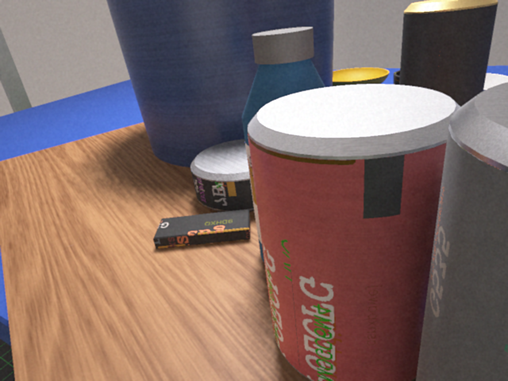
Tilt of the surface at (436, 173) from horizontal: 90 deg
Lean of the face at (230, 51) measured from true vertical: 2 deg
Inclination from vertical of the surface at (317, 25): 2 deg
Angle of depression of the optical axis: 27 deg
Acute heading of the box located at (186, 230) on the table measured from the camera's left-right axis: 1 deg
